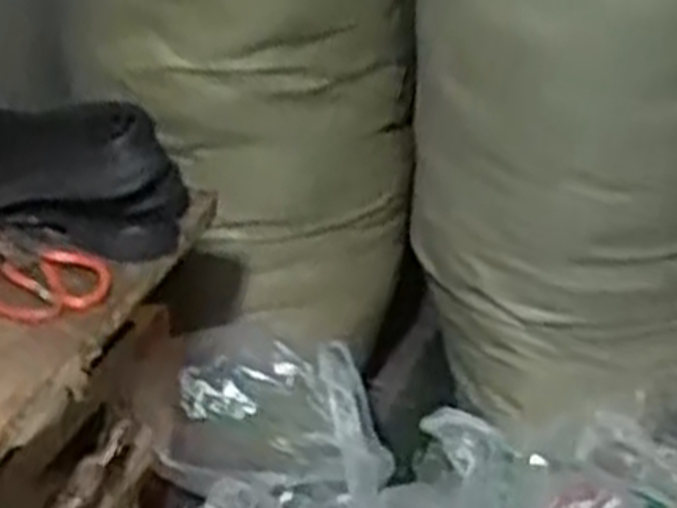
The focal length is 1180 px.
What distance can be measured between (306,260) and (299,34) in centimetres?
31.7

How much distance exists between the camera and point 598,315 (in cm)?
149.8

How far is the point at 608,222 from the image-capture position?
143.1 centimetres

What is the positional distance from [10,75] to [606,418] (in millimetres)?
859

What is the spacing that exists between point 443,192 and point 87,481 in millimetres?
673

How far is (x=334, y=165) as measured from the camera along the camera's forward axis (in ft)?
4.969

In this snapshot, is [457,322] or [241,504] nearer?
[241,504]

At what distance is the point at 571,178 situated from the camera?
140.1 centimetres

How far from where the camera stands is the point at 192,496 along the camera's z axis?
4.496 ft

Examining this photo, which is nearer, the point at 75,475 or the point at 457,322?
the point at 75,475

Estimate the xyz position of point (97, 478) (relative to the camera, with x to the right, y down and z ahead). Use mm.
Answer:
(-217, 202, 1050)

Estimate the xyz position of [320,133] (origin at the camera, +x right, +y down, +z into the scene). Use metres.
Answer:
(-0.023, -0.151, 1.488)

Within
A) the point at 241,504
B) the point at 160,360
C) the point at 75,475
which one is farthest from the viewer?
the point at 160,360

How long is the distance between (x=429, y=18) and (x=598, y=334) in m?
0.455

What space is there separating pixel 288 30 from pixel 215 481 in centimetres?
53.4

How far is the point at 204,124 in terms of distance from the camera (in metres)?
1.436

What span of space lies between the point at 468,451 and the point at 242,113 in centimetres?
49.9

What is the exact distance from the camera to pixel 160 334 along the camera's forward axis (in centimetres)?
142.1

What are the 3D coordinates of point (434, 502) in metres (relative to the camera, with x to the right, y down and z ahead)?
(0.105, 0.273, 1.304)

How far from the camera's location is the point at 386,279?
1652 mm

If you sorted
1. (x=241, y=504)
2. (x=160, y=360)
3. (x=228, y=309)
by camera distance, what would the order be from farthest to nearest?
(x=228, y=309)
(x=160, y=360)
(x=241, y=504)

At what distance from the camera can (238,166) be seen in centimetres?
147.6

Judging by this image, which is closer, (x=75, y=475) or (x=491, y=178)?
(x=75, y=475)
